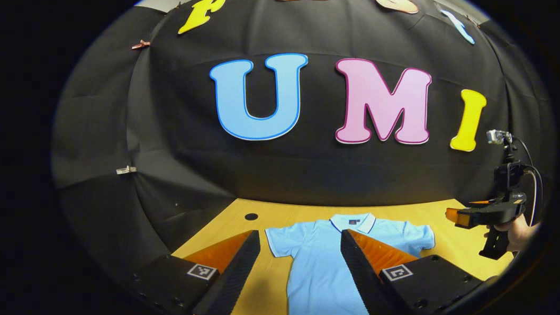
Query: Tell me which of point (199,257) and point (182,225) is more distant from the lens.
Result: point (182,225)
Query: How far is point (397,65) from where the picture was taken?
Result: 38.4 centimeters
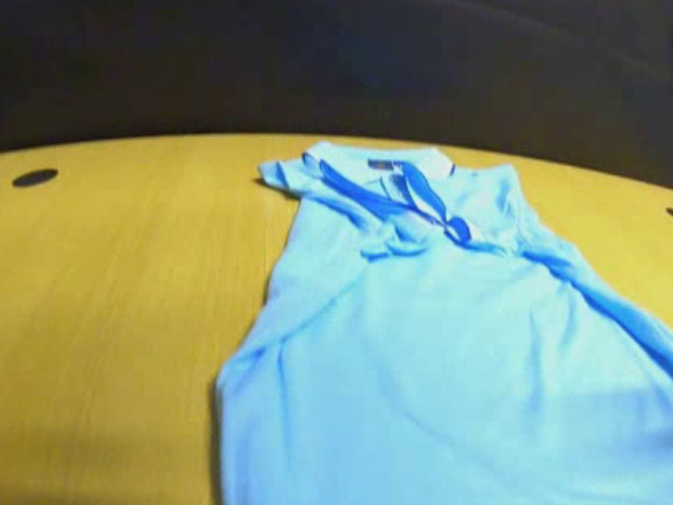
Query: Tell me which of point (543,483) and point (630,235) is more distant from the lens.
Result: point (630,235)
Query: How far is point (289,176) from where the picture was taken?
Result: 48.2 centimeters
